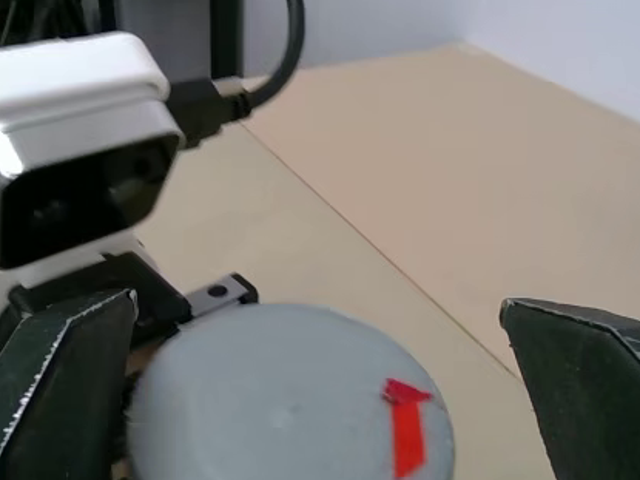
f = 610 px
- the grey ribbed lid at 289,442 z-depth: 8.2 centimetres
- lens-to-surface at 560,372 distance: 8.6 centimetres
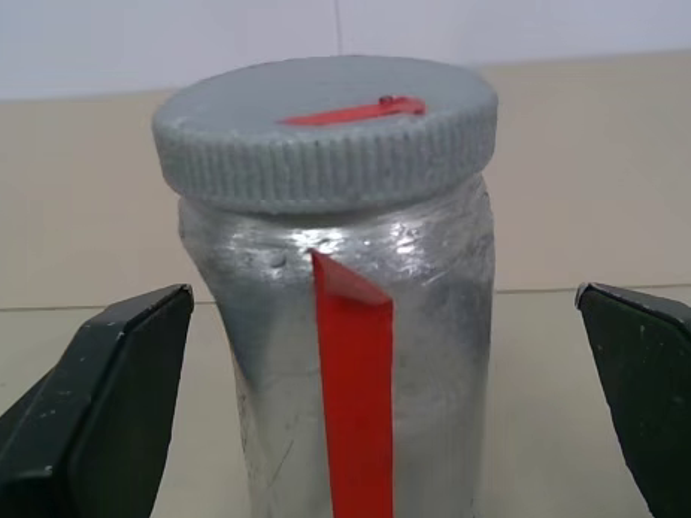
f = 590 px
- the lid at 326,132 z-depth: 6.7 centimetres
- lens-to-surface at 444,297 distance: 8.0 centimetres
